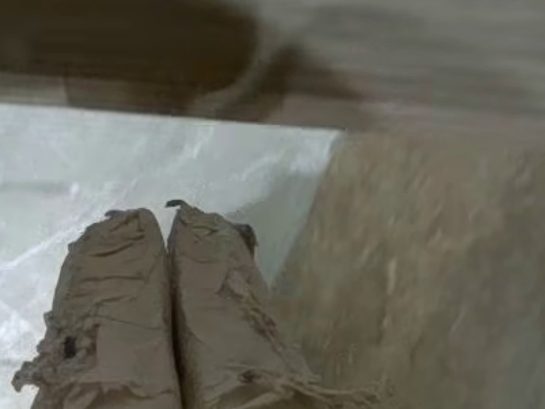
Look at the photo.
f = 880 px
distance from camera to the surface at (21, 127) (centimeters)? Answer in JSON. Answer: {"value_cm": 72.2}
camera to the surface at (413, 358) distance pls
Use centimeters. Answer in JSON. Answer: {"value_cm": 63.9}
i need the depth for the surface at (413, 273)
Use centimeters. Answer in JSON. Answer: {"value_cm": 65.7}
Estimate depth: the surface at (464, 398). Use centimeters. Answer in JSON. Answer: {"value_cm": 57.6}
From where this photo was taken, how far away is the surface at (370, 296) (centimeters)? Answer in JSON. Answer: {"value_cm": 71.7}
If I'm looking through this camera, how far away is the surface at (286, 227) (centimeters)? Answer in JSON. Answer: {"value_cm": 87.0}
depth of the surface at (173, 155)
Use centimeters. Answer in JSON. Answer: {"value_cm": 78.1}
